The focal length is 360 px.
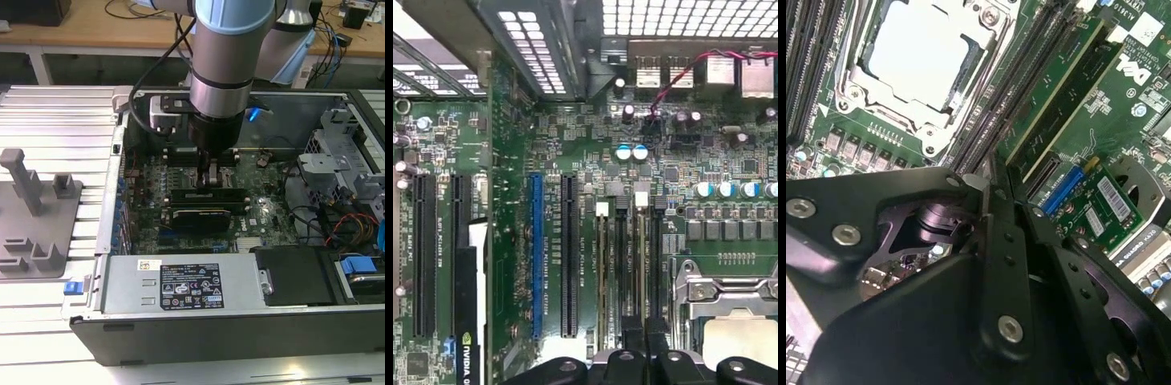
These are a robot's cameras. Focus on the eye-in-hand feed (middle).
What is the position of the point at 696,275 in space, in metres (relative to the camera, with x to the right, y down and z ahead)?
(0.063, 0.047, 0.195)

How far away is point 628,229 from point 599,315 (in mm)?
51

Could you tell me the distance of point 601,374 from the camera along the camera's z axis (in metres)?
0.102

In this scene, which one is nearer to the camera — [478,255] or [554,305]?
[478,255]

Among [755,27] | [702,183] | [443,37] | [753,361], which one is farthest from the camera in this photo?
[702,183]

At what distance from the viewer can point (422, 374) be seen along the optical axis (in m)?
0.207

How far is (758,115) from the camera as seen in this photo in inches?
7.68

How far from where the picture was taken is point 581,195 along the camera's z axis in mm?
204

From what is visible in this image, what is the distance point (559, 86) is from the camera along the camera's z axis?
0.182 m

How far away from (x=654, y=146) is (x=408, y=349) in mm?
182

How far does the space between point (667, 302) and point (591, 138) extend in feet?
0.340

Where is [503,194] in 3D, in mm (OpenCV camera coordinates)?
(-33, 1, 147)

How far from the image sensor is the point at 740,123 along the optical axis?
19.9 cm

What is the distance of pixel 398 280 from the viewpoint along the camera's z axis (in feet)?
0.681

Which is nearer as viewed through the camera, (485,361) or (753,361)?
(753,361)

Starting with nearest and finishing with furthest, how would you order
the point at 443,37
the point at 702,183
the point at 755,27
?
the point at 443,37, the point at 755,27, the point at 702,183

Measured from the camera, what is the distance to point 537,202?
0.655 feet

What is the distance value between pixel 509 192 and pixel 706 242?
114 mm

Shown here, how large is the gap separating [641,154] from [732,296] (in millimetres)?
95

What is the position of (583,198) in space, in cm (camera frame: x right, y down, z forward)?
(-0.1, 0.3, 20.4)

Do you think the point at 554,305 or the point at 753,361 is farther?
the point at 554,305

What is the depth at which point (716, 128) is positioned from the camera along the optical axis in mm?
199

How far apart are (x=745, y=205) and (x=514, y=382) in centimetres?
15.7
